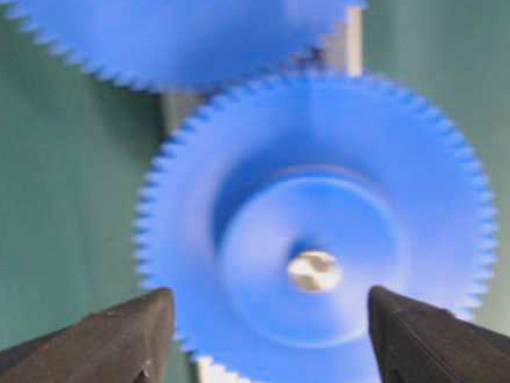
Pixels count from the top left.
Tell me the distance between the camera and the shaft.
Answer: 201 mm
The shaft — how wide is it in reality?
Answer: 14 mm
